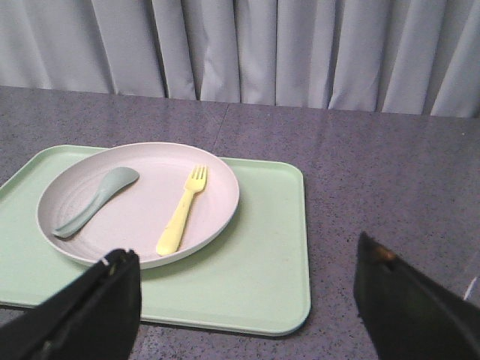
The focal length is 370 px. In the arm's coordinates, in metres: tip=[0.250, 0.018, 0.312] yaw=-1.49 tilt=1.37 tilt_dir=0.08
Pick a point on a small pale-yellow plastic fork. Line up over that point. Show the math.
Small pale-yellow plastic fork: at (169, 241)
Where the gripper would land: below the image
Error right in the image: about -0.078 m
Error up in the image: about 0.208 m
Image right, in the arm's axes = (cos(yaw), sin(yaw)) = (cos(-1.49), sin(-1.49)) = (0.081, -0.997)
Image up, in the arm's axes = (-sin(yaw), cos(yaw)) = (0.997, 0.081)
Move = error right * image right + error up * image up = -0.078 * (0.081, -0.997) + 0.208 * (0.997, 0.081) = (0.201, 0.095) m
Goal = tip + move = (0.250, 0.018) + (0.201, 0.095) = (0.451, 0.113) m
Distance to move = sqrt(0.201^2 + 0.095^2) = 0.222 m
Lined up to begin with (within 0.02 m)? 0.222 >= 0.02, so no
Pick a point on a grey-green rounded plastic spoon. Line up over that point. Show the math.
Grey-green rounded plastic spoon: at (117, 178)
Where the gripper would land: below the image
Error right in the image: about -0.160 m
Error up in the image: about 0.315 m
Image right, in the arm's axes = (cos(yaw), sin(yaw)) = (cos(-1.49), sin(-1.49)) = (0.081, -0.997)
Image up, in the arm's axes = (-sin(yaw), cos(yaw)) = (0.997, 0.081)
Move = error right * image right + error up * image up = -0.160 * (0.081, -0.997) + 0.315 * (0.997, 0.081) = (0.301, 0.185) m
Goal = tip + move = (0.250, 0.018) + (0.301, 0.185) = (0.551, 0.203) m
Distance to move = sqrt(0.301^2 + 0.185^2) = 0.353 m
Lined up to begin with (within 0.02 m)? 0.353 >= 0.02, so no
